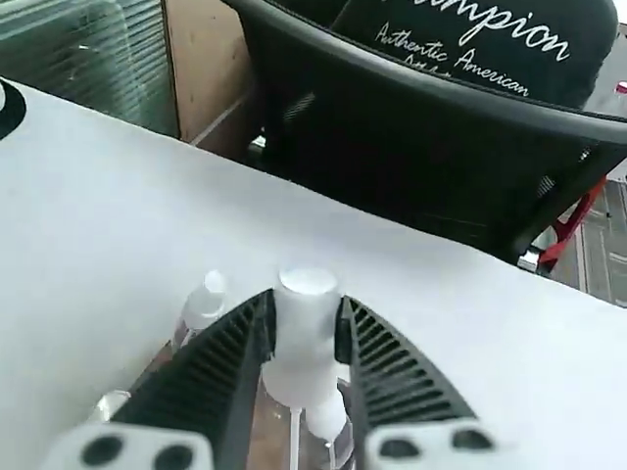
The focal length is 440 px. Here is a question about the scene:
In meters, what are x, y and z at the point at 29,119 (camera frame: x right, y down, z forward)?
(-0.380, -0.150, 0.574)

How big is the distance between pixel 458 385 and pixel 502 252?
0.926 ft

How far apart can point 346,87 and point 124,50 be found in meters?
0.835

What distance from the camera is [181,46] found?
1146mm

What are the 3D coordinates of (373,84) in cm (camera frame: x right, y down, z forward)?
(5.1, -15.2, 44.5)

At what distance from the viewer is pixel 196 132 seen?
1320 mm

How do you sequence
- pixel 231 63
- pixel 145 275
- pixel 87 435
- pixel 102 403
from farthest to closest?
1. pixel 231 63
2. pixel 145 275
3. pixel 102 403
4. pixel 87 435

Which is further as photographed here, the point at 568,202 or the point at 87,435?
the point at 568,202

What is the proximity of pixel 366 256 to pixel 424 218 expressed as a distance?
0.166 meters

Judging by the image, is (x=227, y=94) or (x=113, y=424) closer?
(x=113, y=424)

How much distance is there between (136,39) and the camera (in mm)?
1079

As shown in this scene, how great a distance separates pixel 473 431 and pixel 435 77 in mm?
391

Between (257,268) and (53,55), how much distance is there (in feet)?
2.556

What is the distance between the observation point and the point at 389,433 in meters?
0.078

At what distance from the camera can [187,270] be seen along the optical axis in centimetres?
44.7

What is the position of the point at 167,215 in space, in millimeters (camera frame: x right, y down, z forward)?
(-174, -22, 494)

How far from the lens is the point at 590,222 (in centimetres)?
169.8

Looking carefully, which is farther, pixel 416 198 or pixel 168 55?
pixel 168 55

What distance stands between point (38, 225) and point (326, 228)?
304 mm

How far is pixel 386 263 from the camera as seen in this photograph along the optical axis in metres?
0.490

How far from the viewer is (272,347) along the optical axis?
0.141 meters

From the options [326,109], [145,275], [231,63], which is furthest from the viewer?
[231,63]

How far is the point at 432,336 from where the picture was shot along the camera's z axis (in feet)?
1.417
